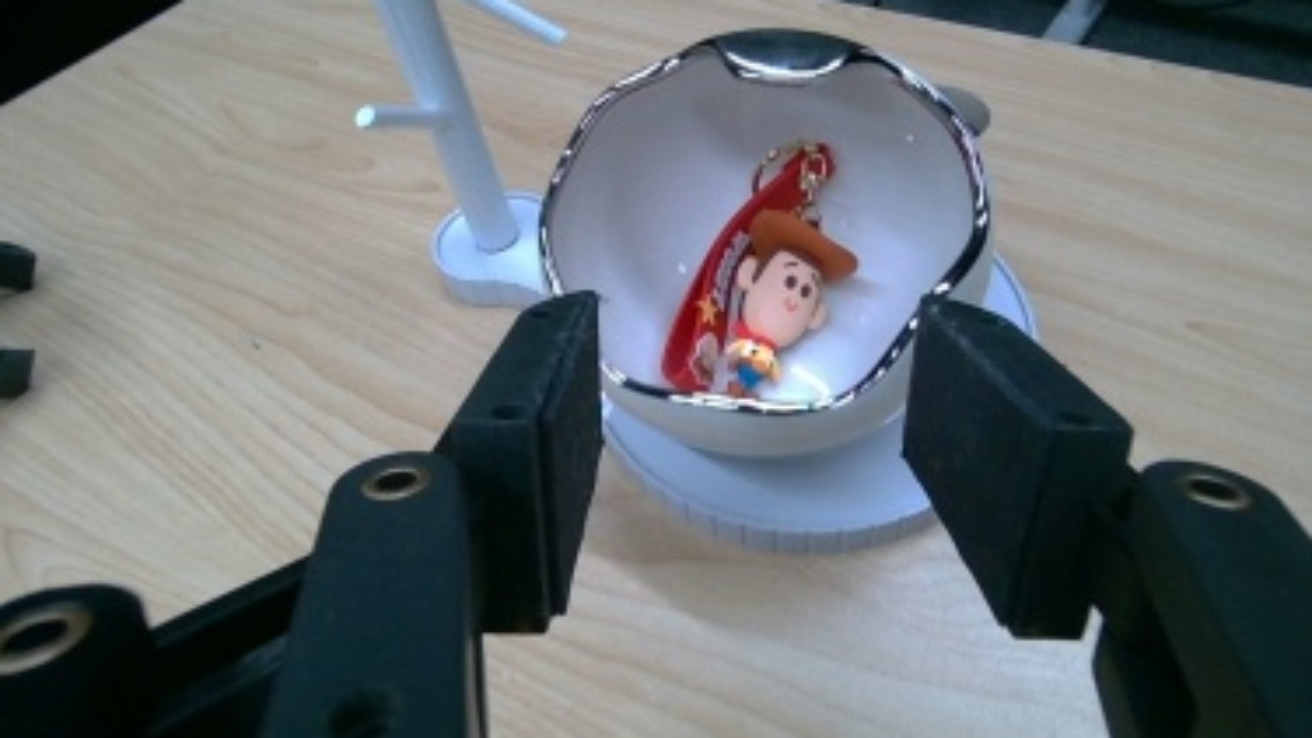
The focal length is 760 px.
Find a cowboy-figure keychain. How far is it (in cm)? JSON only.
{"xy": [771, 267], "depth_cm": 26.1}
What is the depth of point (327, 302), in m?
0.344
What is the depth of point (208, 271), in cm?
36.6
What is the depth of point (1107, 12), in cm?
155.7
